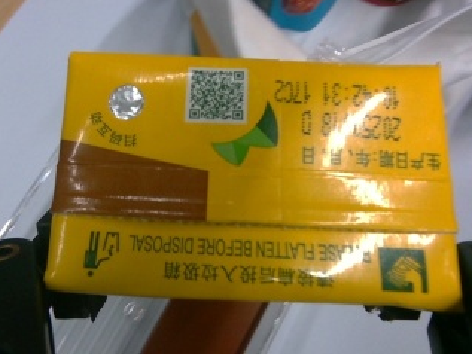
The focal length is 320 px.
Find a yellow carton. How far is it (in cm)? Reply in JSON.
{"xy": [253, 188], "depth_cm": 6.8}
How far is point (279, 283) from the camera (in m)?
0.06
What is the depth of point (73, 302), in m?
0.07
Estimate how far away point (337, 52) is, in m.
0.27
